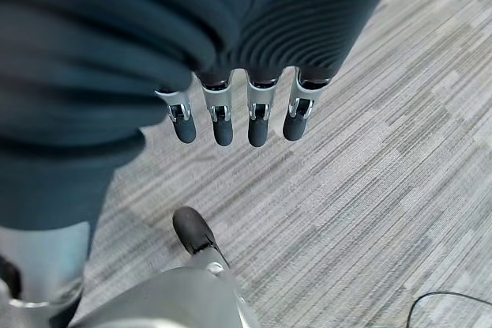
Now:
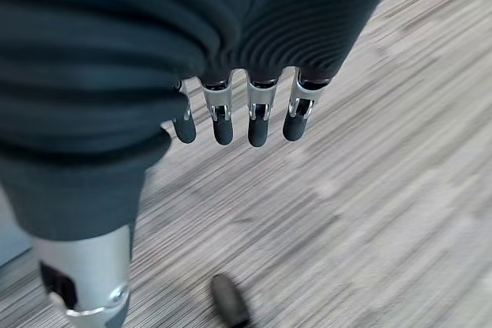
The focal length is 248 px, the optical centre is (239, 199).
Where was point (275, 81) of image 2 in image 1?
on the gripper
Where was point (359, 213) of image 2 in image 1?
[308, 148]
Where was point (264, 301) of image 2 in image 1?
[225, 228]
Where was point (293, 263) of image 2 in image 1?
[251, 194]
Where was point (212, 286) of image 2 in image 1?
[176, 217]
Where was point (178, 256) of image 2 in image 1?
[141, 191]
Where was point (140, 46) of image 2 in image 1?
on the gripper
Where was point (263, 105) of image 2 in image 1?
on the gripper
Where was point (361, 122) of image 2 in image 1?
hidden
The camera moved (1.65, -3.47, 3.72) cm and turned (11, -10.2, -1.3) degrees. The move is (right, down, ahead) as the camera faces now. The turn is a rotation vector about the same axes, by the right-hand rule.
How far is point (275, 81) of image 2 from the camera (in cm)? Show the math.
In image 1: it moves with the camera, so can't triangulate
Depth ≈ 11.1 cm
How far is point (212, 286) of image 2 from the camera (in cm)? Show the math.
In image 1: (176, 217)
Lens distortion: small
Corrected for the turn = (176, 217) rotated by (-11, 10.2, 1.3) degrees = (219, 264)
Shift in y = 264 - 286 = -22 px
Pixels from centre = 264 - 199 = 65 px
Depth = (focal length * move down - pixels from centre * move ahead) / shift = (248 * (-3.47) - 65 * 3.72) / (-22) = (-860.56 - 241.8) / (-22) = -1102.36 / (-22) = 50.1 cm
